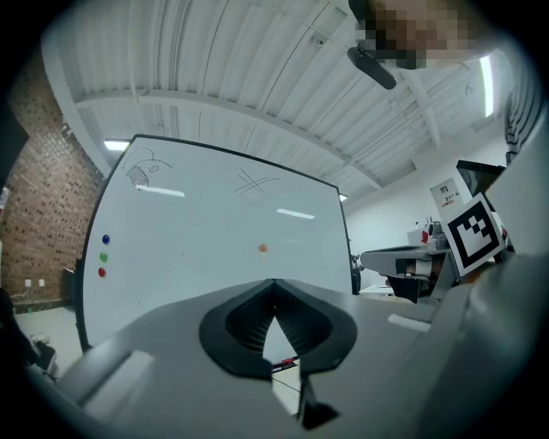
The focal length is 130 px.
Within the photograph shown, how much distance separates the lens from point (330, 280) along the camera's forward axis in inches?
22.16

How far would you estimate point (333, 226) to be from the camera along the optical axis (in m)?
0.693

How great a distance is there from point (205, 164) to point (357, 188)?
362.7 centimetres

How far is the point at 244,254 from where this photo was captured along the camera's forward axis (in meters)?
0.438

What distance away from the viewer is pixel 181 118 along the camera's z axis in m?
1.296

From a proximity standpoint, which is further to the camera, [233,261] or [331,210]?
[331,210]

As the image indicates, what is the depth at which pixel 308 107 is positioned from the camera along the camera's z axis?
1396 mm

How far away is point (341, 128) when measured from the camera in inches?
64.78

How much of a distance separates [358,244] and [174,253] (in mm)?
3985

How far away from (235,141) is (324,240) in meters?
2.023

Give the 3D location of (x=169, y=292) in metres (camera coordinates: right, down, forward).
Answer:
(-0.315, 0.223, 0.293)

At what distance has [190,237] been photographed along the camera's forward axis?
0.376 m

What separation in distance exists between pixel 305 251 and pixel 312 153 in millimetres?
2166

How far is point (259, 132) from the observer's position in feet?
5.729

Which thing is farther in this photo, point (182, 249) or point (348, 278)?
point (348, 278)

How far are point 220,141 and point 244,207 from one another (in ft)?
6.246

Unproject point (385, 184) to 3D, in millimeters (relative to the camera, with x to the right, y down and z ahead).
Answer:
(2936, -900, 2761)

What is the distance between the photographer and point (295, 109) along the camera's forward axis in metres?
1.430

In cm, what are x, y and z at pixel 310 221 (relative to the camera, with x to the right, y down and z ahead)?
(18.0, 1.5, 62.9)

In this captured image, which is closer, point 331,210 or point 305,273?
point 305,273

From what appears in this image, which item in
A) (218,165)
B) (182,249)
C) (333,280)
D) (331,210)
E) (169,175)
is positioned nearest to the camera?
(182,249)

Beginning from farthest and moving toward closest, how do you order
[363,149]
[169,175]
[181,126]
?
1. [363,149]
2. [181,126]
3. [169,175]

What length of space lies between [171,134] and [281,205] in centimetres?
223.2
